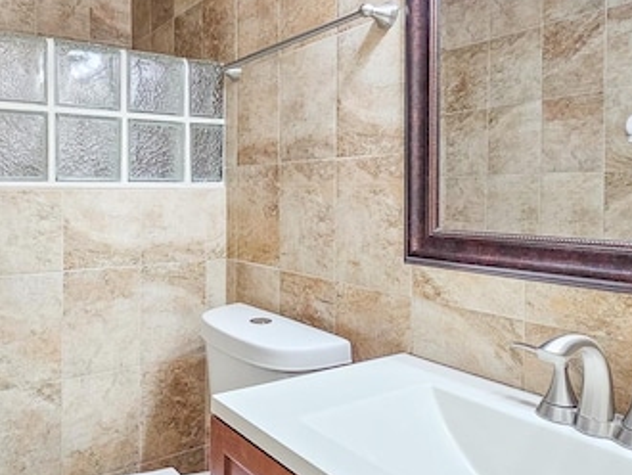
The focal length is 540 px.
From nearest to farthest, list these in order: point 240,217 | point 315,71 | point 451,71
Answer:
point 451,71
point 315,71
point 240,217

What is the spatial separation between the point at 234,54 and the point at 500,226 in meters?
1.02

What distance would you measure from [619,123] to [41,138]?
1.28 metres

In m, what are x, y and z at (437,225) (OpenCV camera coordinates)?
(0.23, -0.03, 1.13)

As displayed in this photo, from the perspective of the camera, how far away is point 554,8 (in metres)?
0.98

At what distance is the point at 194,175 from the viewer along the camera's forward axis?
65.6 inches

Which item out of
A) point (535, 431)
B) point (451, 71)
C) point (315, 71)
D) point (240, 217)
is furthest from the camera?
point (240, 217)

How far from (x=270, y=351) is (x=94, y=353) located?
60 cm

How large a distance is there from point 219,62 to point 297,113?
1.50 feet

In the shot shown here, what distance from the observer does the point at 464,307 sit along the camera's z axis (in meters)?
1.08

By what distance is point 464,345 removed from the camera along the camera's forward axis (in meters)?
1.09

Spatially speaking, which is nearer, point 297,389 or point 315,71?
point 297,389

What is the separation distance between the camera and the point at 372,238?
1.26 m

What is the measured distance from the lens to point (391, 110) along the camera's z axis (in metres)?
1.21

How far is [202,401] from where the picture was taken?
5.67ft

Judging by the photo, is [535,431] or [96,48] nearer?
[535,431]

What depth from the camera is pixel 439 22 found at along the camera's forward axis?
1113mm

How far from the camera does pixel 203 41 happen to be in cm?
182

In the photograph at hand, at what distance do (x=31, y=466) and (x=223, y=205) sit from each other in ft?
3.06

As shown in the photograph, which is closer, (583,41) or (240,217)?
(583,41)

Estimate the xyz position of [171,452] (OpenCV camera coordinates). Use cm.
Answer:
(-47, 69, 168)

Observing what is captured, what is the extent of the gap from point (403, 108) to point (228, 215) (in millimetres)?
731

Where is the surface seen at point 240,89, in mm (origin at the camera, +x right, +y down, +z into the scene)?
(-243, -458, 1654)
